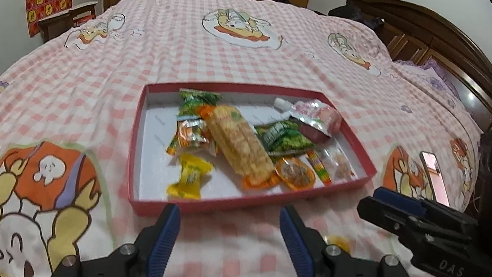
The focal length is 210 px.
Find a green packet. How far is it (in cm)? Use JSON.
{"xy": [281, 139], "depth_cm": 23.4}
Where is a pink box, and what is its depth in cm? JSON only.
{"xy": [152, 169], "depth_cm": 20.4}
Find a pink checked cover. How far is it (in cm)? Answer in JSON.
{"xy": [57, 149], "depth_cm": 19.2}
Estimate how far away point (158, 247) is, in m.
0.080
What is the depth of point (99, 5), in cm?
219.6
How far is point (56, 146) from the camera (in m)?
0.194
